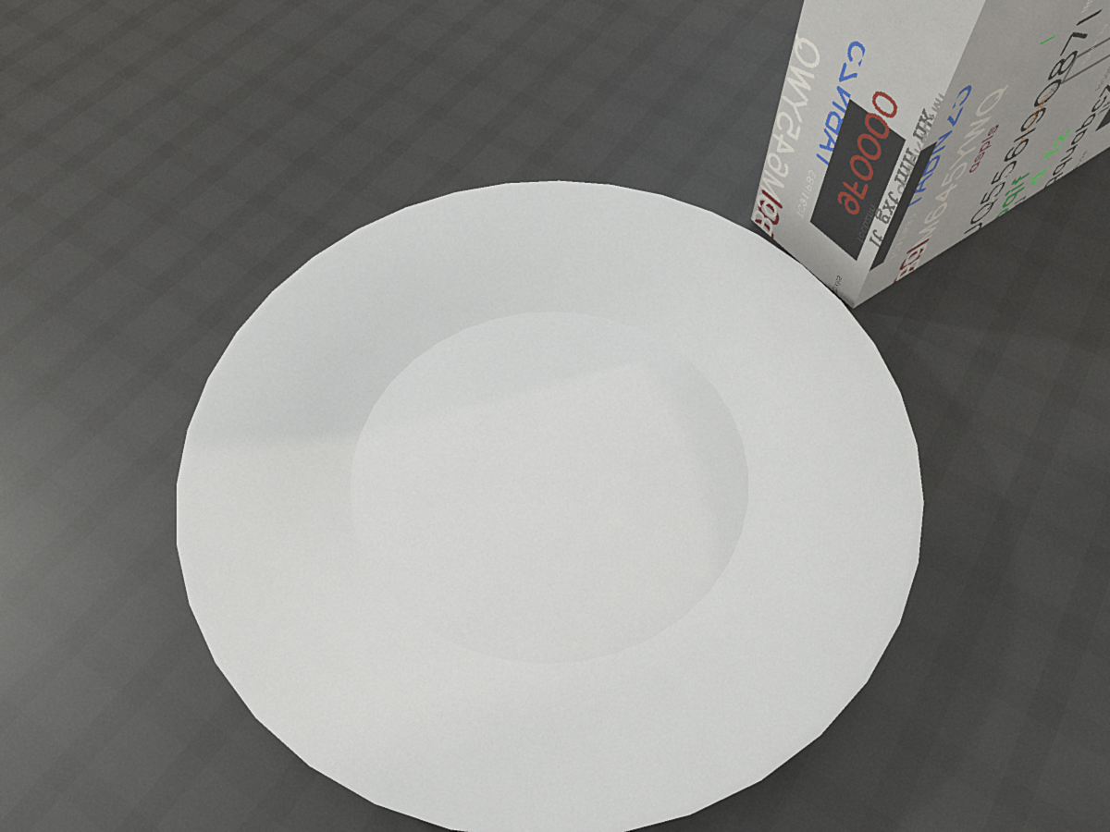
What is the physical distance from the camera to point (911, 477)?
0.891 feet

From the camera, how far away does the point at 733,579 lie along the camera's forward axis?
0.898ft

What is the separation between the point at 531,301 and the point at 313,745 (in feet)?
0.574

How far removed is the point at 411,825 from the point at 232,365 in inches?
6.25

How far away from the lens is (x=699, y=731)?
0.239m

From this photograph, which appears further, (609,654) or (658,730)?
(609,654)

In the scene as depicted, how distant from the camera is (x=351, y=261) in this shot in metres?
0.326

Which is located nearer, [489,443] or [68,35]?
[489,443]

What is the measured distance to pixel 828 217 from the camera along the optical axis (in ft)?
1.057

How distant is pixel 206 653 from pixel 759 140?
0.302 metres

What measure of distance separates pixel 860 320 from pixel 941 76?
10.3 cm

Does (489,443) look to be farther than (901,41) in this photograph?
Yes

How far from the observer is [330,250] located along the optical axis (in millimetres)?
325

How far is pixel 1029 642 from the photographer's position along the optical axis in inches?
10.52

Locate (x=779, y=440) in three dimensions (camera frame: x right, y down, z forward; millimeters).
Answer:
(76, 8, 297)

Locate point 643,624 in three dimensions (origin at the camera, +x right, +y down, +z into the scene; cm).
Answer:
(2.7, 6.4, 26.8)

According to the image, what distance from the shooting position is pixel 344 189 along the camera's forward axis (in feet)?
1.232
